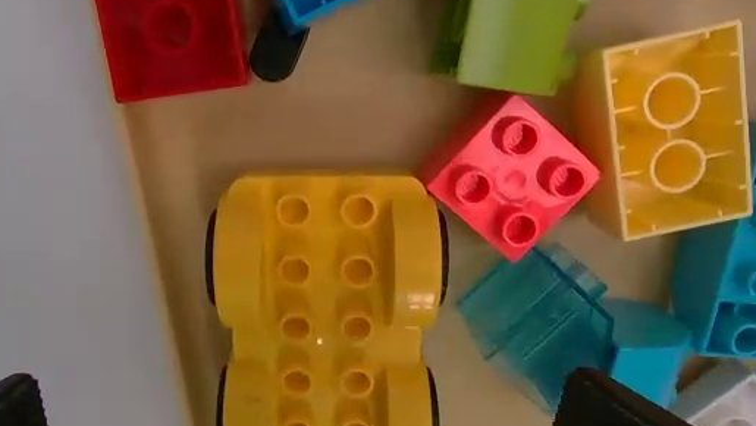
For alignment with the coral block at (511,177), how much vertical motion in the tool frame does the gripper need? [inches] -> up: 0.5
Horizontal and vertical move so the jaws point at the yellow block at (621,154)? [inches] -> right: 3.3, up: 0.7
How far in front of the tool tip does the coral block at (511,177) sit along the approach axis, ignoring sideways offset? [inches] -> 2.5
